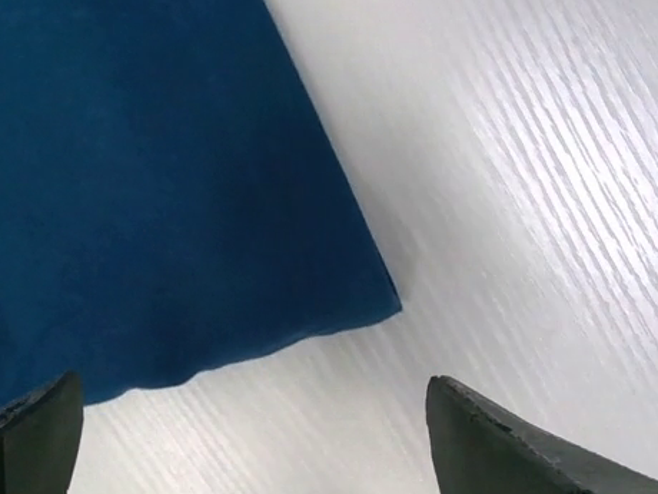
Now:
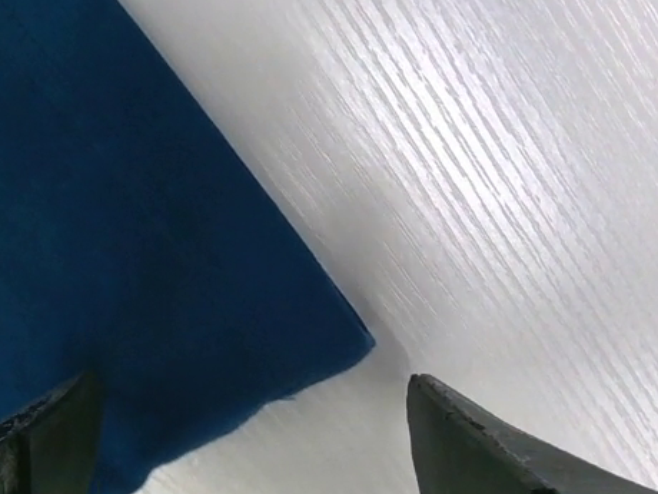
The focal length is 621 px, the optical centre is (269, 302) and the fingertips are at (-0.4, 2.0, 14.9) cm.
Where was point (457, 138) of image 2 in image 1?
[564, 119]
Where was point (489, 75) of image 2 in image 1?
[601, 66]
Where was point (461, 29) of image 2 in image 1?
[579, 26]
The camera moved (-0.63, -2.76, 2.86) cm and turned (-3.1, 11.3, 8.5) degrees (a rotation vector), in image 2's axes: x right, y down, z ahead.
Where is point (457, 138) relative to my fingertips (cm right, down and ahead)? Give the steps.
In image 1: (564, 119)
Lens distortion: small
Corrected for the turn = (564, 119) rotated by (3.1, -11.3, -8.5) degrees = (399, 64)
Disparity in y = 64 - 138 = -74 px
Pixels from centre = 64 - 302 = -238 px
Depth = (focal length * move down - pixels from centre * move ahead) / disparity = (621 * (-2.76) - (-238) * 2.86) / (-74) = (-1713.96 - (-680.68)) / (-74) = -1033.28 / (-74) = 14.0 cm
Right of the camera = (x - centre x) * depth / focal length = (457 - 269) * 14.0 / 621 = 4.2 cm
Down from the camera = (y - centre y) * depth / focal length = (138 - 302) * 14.0 / 621 = -3.7 cm
From the fingertips = (right, down, depth) - fingertips = (4.2, -3.7, 14.0) - (-0.4, 2.0, 14.9) = (4.6, -5.7, -0.9) cm
If I closed now, would that point be between the fingertips? no
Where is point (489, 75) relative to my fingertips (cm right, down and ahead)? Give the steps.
In image 1: (601, 66)
Lens distortion: small
Corrected for the turn = (601, 66) rotated by (3.1, -11.3, -8.5) degrees = (425, 10)
Disparity in y = 10 - 75 = -65 px
Pixels from centre = 10 - 302 = -292 px
Depth = (focal length * move down - pixels from centre * move ahead) / disparity = (621 * (-2.76) - (-292) * 2.86) / (-65) = (-1713.96 - (-835.12)) / (-65) = -878.84 / (-65) = 13.5 cm
Right of the camera = (x - centre x) * depth / focal length = (489 - 269) * 13.5 / 621 = 4.8 cm
Down from the camera = (y - centre y) * depth / focal length = (75 - 302) * 13.5 / 621 = -4.9 cm
From the fingertips = (right, down, depth) - fingertips = (4.8, -4.9, 13.5) - (-0.4, 2.0, 14.9) = (5.2, -6.9, -1.4) cm
If I closed now, would that point be between the fingertips? no
